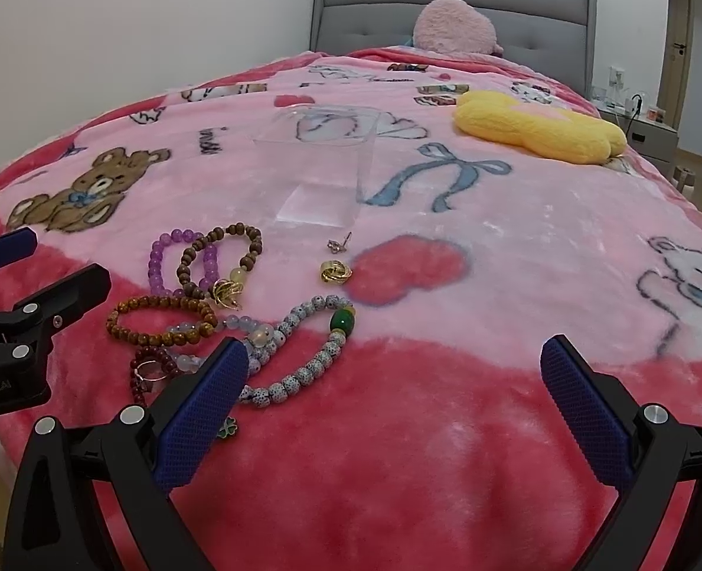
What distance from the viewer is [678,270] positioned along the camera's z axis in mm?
205

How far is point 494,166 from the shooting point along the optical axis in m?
0.384

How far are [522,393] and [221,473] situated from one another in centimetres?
13.5

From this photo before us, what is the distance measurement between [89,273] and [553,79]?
189.6 cm

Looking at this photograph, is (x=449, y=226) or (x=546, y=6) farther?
(x=546, y=6)

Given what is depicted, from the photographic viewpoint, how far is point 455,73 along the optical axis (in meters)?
1.188

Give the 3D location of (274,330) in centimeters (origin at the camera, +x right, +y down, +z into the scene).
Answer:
(-3.9, 2.4, 18.3)

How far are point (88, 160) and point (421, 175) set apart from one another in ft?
1.688

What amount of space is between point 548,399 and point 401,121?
0.520 meters

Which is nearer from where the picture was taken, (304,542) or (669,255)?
(304,542)

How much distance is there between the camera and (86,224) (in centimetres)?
29.1

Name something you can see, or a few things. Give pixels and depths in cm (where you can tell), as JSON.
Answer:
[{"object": "purple bead bracelet", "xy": [163, 259]}, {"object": "clear plastic box", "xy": [323, 167]}, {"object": "ring", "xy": [146, 371]}, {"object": "yellow plush pillow", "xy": [538, 132], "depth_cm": 43.5}, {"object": "nightstand", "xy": [642, 132], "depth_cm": 117.9}, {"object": "gold earring", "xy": [336, 272], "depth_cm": 22.7}]

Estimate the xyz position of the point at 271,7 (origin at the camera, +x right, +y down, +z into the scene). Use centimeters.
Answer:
(-43.5, -132.0, 135.7)

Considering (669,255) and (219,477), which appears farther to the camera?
(669,255)

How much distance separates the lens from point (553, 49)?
1.286 metres

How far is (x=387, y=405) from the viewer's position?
14.9 cm

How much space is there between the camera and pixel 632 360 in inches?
5.86

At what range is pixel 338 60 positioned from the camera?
133.7 centimetres
